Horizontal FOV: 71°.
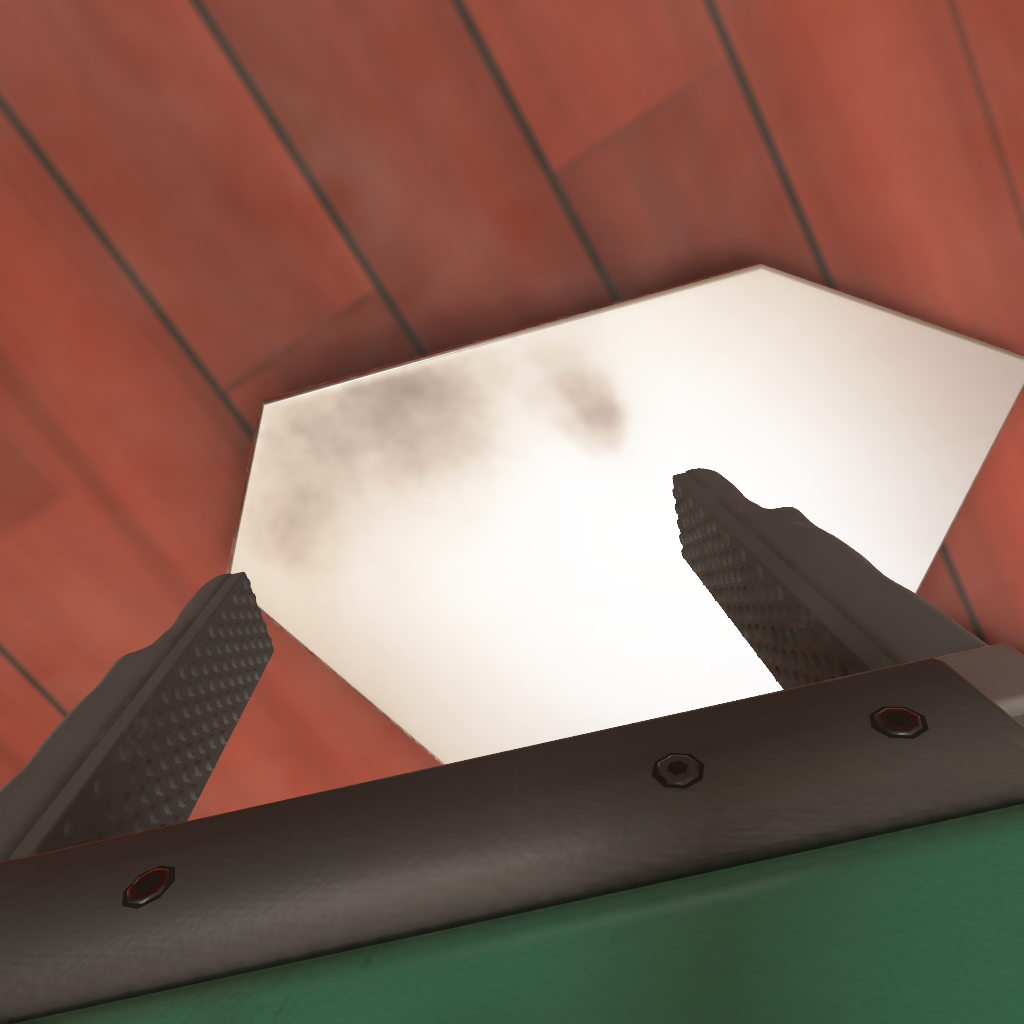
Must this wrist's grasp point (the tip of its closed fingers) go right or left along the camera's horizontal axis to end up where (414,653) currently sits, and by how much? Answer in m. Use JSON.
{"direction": "left", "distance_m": 0.021}

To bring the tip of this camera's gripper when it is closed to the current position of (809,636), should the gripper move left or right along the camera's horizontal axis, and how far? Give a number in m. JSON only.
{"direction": "right", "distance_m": 0.056}

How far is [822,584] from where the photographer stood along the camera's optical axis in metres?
0.112

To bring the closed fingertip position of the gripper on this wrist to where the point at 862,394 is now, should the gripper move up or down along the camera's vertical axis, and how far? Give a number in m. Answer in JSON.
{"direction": "up", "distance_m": 0.051}

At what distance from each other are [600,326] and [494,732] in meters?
0.143

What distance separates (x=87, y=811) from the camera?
0.105 m

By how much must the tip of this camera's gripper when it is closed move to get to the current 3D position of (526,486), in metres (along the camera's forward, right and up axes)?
(0.039, 0.016, 0.022)

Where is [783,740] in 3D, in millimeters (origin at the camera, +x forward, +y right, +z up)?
(67, 25, -21)

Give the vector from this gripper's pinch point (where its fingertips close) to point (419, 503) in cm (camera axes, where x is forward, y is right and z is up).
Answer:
(3.8, -1.8, 1.6)

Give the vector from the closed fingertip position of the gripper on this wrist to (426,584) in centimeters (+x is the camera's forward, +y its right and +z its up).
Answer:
(4.7, -1.7, -1.0)

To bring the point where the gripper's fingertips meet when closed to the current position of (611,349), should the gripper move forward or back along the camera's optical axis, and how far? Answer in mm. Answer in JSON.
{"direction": "forward", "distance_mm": 28}

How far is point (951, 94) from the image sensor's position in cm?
21.0

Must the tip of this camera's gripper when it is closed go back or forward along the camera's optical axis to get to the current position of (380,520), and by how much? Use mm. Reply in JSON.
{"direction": "forward", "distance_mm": 38}

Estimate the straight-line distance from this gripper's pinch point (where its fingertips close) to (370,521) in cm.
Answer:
5.2

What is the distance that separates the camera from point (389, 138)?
0.204m

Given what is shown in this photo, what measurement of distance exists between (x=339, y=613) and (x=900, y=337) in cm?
19.7

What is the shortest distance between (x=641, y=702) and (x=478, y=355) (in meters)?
0.135

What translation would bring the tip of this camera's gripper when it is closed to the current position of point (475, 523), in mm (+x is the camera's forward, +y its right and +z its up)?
(42, 0, 10)

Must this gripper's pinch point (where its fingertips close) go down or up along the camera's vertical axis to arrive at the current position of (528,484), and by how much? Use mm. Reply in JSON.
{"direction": "up", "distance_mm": 22}

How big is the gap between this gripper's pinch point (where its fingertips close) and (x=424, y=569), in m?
0.049
